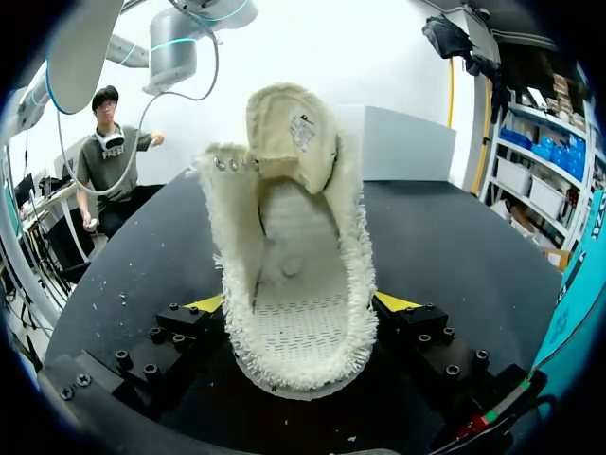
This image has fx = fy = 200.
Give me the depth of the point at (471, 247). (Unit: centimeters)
18.0 centimeters

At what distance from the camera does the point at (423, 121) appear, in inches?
12.6 inches

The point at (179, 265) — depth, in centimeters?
15.1 centimeters

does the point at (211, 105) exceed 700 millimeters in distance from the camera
yep

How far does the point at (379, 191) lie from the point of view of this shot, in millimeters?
313 millimeters

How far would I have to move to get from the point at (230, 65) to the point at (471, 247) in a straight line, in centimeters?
164.5 centimeters

